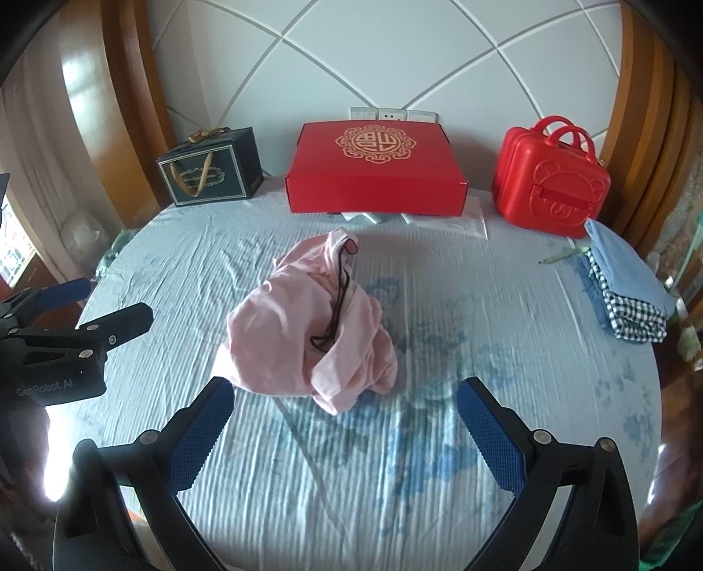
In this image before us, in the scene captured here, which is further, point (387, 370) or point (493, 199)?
point (493, 199)

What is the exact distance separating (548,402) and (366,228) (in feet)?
1.537

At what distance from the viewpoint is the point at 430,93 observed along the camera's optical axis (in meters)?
0.558

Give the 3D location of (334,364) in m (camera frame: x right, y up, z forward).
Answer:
(-0.017, -0.077, 0.304)

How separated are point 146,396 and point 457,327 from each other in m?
0.531

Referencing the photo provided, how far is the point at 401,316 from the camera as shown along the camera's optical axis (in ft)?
1.356

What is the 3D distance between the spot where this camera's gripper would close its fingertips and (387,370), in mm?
224

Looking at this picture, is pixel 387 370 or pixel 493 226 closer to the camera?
pixel 387 370

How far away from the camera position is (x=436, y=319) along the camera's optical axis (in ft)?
1.324

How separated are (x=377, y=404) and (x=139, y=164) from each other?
1.047 meters

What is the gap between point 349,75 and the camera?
0.553 m

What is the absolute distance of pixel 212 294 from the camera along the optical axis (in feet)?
1.540

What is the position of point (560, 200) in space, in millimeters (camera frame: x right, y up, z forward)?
(481, 220, 445)

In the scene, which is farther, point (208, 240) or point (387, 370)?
point (208, 240)

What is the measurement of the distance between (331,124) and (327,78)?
0.563ft

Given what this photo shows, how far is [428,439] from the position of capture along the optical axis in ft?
0.984

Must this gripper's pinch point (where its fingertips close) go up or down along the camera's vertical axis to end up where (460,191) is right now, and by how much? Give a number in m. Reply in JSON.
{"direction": "up", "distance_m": 0.243}

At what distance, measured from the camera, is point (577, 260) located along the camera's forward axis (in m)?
0.469

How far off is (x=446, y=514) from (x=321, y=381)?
0.784ft

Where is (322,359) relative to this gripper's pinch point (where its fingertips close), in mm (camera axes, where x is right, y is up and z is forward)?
(-32, -36, 184)

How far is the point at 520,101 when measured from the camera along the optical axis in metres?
0.473

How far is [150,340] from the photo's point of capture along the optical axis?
0.416m

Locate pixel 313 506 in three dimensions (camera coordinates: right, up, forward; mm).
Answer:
(-44, -258, 258)

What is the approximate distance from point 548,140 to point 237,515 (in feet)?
2.737

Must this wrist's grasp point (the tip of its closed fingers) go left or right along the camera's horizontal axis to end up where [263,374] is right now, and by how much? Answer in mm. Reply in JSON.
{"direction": "left", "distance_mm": 104}
